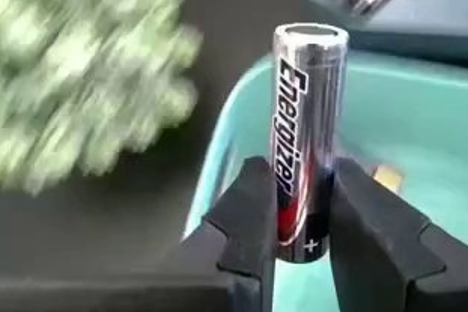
[request] If the silver battery located at x=307, y=134 were slid straight up to the top edge of the photo, would it still be in the left half?
[reply] no
[request] Is the silver battery located at x=307, y=134 neither left of the centre nor in the exact middle of the photo?
[reply] yes
